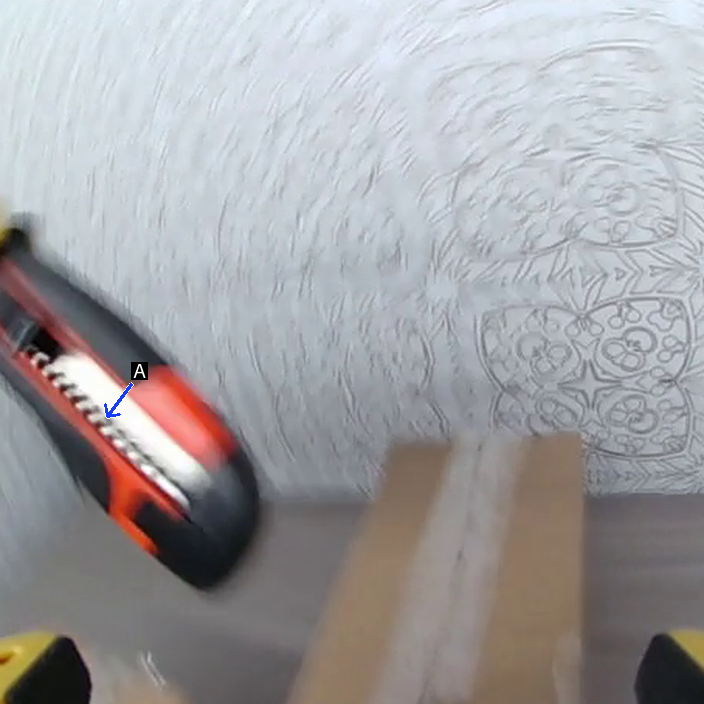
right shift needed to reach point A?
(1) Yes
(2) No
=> (2) No
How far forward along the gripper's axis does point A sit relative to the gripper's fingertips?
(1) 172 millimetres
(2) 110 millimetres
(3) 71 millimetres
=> (3) 71 millimetres
